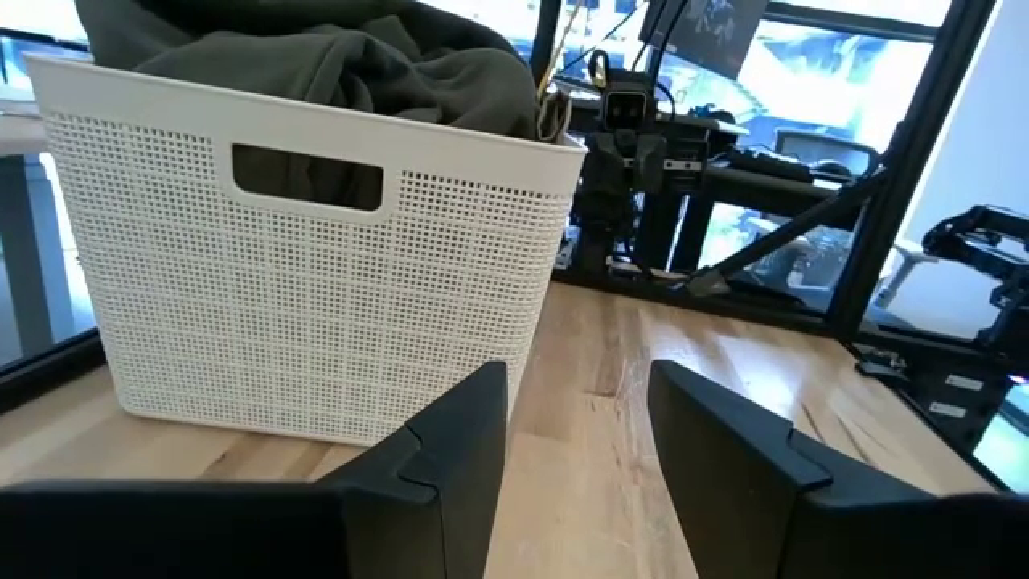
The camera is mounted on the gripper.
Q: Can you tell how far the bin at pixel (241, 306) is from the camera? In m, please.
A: 0.303 m.
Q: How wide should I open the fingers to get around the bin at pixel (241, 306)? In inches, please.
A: 10.4 in.
